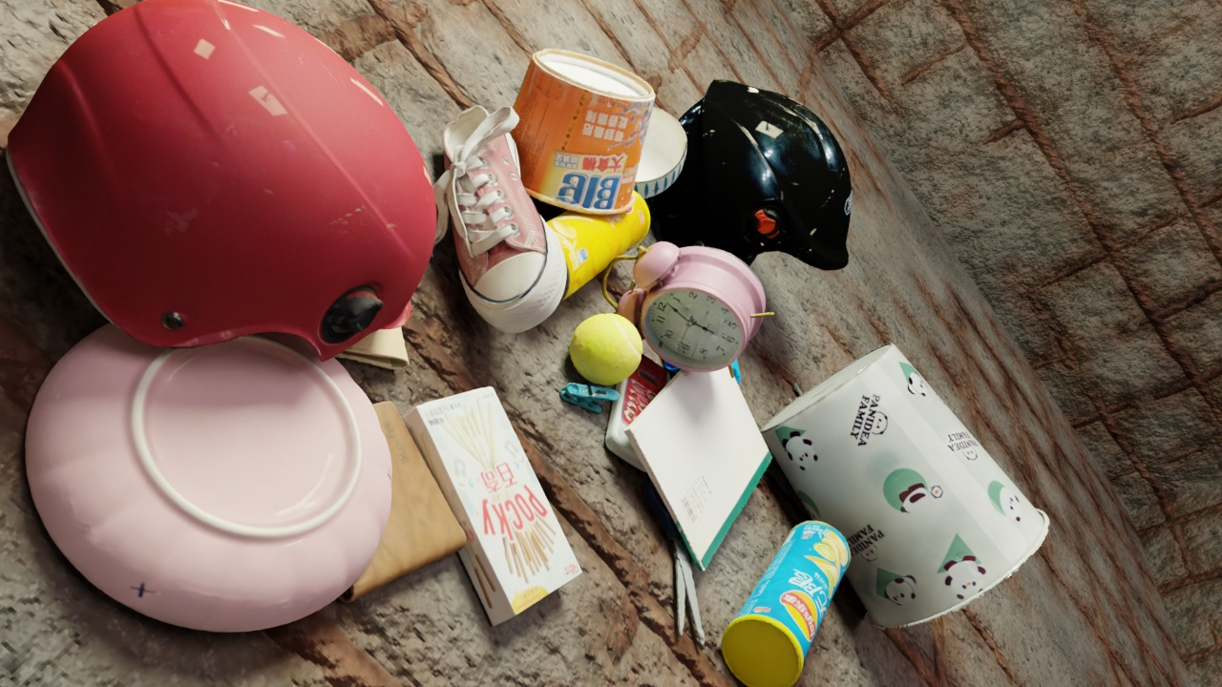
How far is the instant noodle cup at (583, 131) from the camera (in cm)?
84.2
